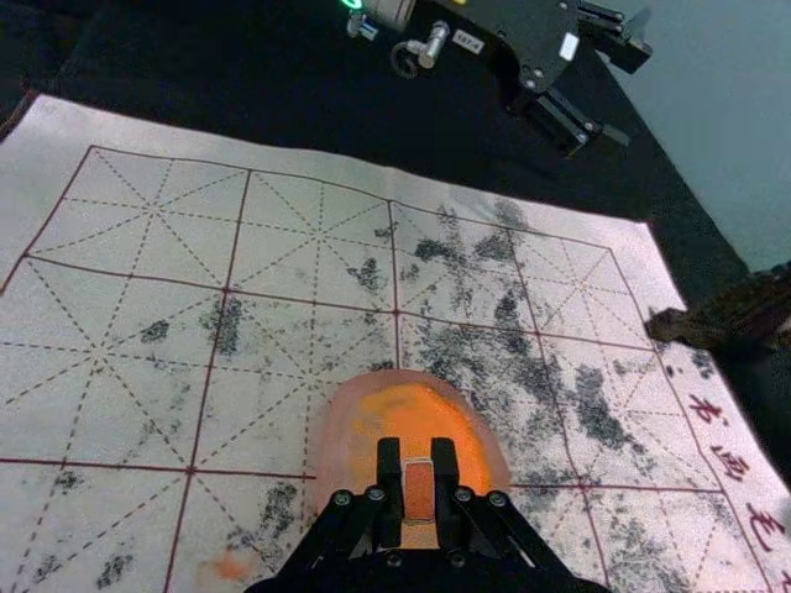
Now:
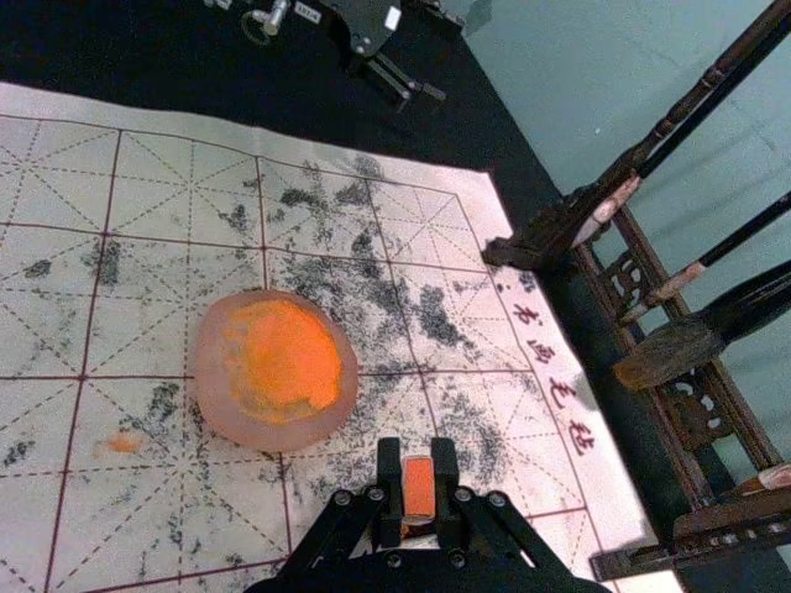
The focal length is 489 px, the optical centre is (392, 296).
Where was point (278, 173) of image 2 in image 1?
[412, 221]
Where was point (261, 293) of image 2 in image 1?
[393, 372]
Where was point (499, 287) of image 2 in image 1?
[669, 370]
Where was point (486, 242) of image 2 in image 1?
[650, 311]
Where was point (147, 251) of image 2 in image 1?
[270, 312]
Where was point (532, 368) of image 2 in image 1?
[722, 488]
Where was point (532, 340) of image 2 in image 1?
[716, 446]
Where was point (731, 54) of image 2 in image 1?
out of view
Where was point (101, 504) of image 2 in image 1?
out of view
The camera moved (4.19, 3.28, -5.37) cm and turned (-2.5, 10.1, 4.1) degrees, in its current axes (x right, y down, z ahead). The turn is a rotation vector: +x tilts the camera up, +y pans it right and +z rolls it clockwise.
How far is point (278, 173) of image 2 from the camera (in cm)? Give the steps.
Same point in image 1: (412, 221)
Lens distortion: small
With the camera's turn undone = (412, 221) rotated by (2.5, -10.1, -4.1) degrees = (319, 200)
Shift in x = 319 − 278 = 41 px
Pixels from centre = 319 − 392 = -73 px
Depth = (focal length × move right − pixels from centre × move ahead) / shift = (489 × 4.19 − (-73) × (-5.37)) / 41 = (2048.91 − 392.01) / 41 = 1656.9 / 41 = 40.4 cm
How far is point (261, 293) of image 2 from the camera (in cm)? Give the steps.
Same point in image 1: (393, 372)
Lens distortion: small
With the camera's turn undone = (393, 372) rotated by (2.5, -10.1, -4.1) degrees = (311, 354)
Shift in y = 354 − 293 = 61 px
Pixels from centre = 354 − 296 = 58 px
Depth = (focal length × move down − pixels from centre × move ahead) / shift = (489 × 3.28 − 58 × (-5.37)) / 61 = (1603.92 − (-311.46)) / 61 = 1915.38 / 61 = 31.4 cm
